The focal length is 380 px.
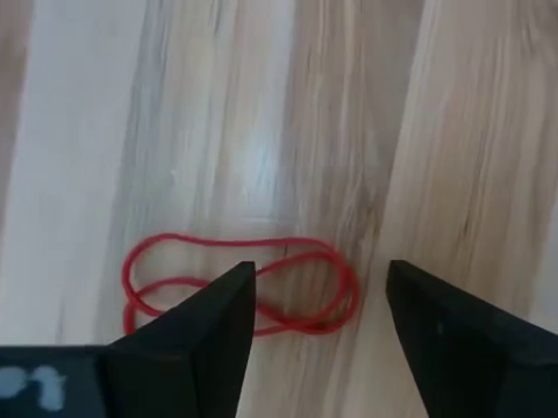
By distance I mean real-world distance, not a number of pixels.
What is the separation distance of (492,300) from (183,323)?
0.08 metres

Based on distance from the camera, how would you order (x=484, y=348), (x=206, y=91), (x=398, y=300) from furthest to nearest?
(x=206, y=91) → (x=398, y=300) → (x=484, y=348)

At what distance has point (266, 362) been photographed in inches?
4.61

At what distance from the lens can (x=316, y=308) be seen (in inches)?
4.44

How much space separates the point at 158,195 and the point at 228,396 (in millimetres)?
71

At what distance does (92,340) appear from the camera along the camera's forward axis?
0.13 m

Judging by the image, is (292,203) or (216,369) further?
(292,203)

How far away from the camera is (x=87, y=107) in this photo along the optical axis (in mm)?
130

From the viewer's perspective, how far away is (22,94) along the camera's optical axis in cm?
13.6

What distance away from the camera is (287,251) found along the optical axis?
0.12m

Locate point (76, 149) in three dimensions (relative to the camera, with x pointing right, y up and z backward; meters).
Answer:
(-0.070, 0.021, -0.131)

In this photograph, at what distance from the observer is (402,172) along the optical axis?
106 millimetres

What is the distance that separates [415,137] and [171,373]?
0.289 ft

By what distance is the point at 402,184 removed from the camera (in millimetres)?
107

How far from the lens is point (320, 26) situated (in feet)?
0.36

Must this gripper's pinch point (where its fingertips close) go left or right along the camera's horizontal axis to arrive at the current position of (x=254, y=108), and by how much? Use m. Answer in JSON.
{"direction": "left", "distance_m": 0.022}

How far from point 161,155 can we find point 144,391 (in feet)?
0.31

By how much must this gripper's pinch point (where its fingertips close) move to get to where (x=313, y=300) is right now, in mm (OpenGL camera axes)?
(-4, -7, -4)

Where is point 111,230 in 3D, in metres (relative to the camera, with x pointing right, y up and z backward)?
(-0.057, -0.007, -0.129)

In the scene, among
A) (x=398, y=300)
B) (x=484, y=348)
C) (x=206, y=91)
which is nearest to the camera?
(x=484, y=348)

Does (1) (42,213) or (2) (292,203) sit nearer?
(2) (292,203)

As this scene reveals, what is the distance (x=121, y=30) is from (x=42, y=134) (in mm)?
46

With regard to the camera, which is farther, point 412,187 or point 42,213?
point 42,213

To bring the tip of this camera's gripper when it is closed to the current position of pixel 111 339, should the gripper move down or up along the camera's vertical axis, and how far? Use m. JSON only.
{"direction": "down", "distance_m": 0.025}

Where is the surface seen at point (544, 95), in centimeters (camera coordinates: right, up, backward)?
(7.1, 3.0, -9.7)

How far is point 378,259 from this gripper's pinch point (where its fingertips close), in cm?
1.6

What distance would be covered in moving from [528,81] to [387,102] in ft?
0.12
